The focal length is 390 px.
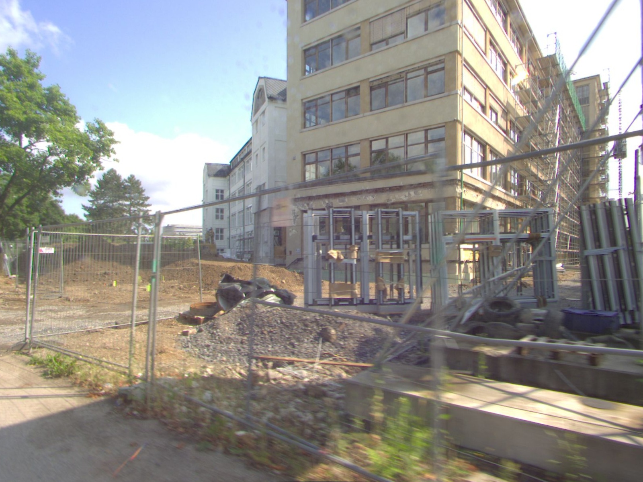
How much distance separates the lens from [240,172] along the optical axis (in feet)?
237

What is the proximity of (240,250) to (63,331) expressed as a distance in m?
63.8

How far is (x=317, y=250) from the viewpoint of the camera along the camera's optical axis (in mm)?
8986

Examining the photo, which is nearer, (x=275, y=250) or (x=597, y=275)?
(x=597, y=275)

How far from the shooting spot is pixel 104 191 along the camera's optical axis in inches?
3112

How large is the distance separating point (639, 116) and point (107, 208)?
8717cm

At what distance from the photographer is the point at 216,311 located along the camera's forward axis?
8.71 m

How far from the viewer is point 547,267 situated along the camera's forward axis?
8.94 m

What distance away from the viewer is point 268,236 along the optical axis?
4198 cm

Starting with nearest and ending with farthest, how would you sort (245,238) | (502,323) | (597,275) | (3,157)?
(502,323) < (597,275) < (3,157) < (245,238)

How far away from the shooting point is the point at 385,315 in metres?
9.32

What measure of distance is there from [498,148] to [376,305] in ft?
20.0

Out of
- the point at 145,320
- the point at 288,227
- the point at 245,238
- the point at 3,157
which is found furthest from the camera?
the point at 245,238

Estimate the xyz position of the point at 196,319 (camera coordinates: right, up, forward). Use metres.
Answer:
(-2.80, -1.70, 8.78)

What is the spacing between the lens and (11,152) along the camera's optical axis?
1923 centimetres

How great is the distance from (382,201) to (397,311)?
1667cm

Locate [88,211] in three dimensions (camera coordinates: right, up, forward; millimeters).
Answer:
(-46279, 5547, 78567)

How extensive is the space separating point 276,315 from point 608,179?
253 ft

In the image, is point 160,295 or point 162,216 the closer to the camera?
point 162,216

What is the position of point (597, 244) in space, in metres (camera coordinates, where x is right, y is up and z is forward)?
(5.37, -0.07, 7.66)

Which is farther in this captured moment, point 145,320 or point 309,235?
point 309,235

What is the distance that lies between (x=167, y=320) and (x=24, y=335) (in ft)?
9.04

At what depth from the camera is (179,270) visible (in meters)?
19.9
